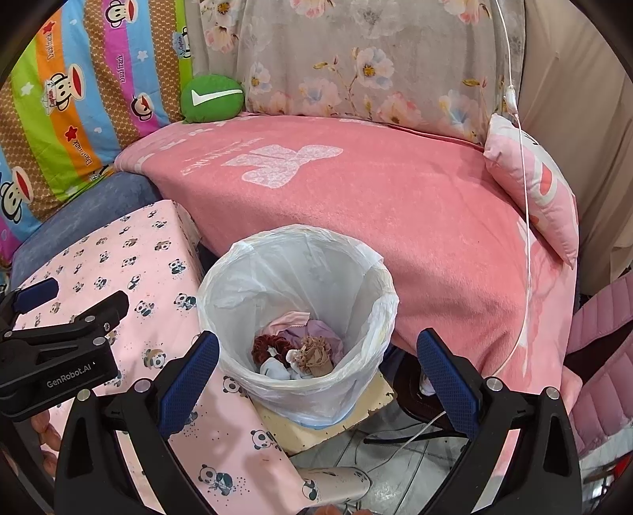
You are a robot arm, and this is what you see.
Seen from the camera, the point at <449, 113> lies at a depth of 63.0 centimetres.
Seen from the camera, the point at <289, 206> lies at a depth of 39.1 centimetres.
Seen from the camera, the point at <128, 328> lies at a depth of 25.5 centimetres.
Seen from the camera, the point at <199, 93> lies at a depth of 90.7 centimetres.
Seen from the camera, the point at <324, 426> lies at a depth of 26.2 centimetres.
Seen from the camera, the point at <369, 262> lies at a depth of 32.6 centimetres.
